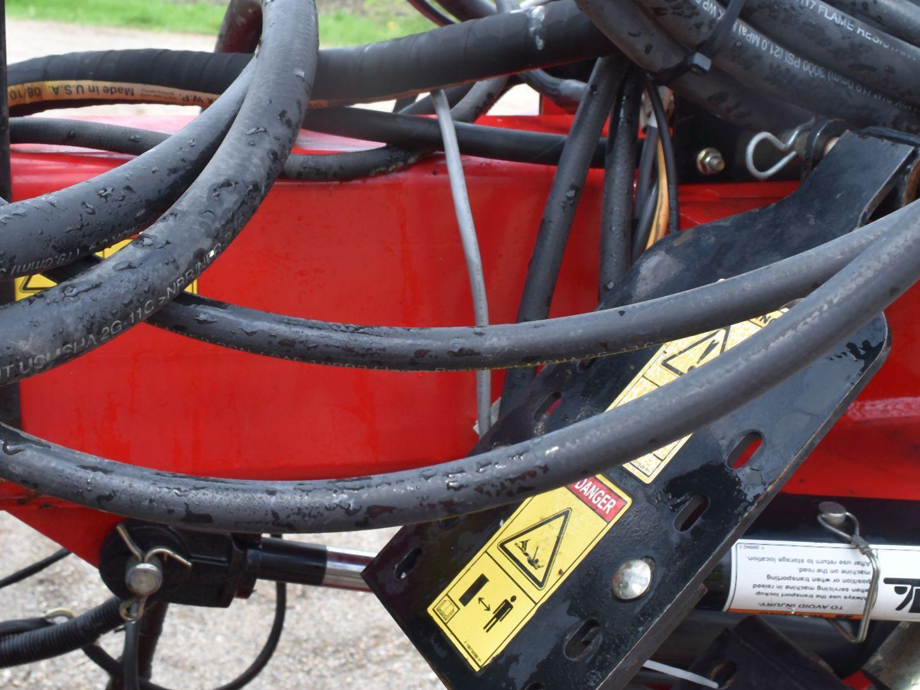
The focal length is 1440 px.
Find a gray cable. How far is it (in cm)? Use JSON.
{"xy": [467, 244], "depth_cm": 95.8}
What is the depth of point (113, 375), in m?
0.979
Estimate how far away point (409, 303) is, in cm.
100.9
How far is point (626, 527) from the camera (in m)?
0.889
